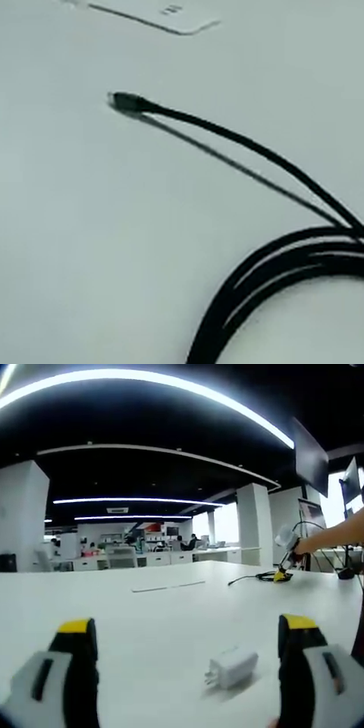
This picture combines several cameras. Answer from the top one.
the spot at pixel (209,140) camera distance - 222 millimetres
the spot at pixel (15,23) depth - 342 millimetres
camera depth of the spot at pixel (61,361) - 132 millimetres
